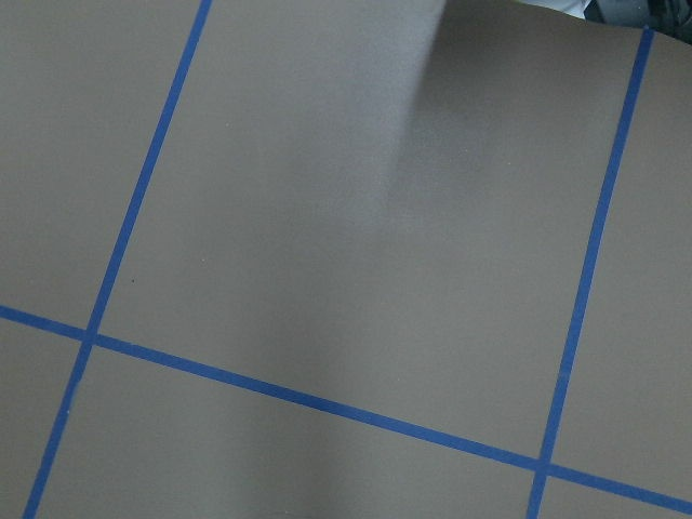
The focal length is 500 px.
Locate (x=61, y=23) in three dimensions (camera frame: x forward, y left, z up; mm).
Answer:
(465, 267, 220)

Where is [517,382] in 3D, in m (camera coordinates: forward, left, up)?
(0.426, -0.146, -0.106)

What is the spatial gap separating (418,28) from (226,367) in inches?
13.87

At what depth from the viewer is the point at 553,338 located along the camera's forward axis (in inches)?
16.93

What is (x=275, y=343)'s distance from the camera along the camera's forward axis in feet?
1.414

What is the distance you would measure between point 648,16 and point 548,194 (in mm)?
202

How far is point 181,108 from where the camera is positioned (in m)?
0.455

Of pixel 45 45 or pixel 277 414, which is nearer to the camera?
pixel 277 414

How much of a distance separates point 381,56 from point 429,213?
0.153 metres

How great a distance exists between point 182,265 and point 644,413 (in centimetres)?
41.8

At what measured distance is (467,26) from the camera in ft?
1.516

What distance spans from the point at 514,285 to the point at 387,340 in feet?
0.394

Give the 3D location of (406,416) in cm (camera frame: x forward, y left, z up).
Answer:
(42.3, -5.1, -13.5)

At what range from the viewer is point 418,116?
453 millimetres

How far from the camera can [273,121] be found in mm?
453

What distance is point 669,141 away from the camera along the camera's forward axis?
44.9 cm

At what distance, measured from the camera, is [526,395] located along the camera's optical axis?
42.5 centimetres

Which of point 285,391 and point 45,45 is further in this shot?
point 45,45

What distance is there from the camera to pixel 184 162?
44.9 centimetres

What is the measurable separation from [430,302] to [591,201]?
170mm
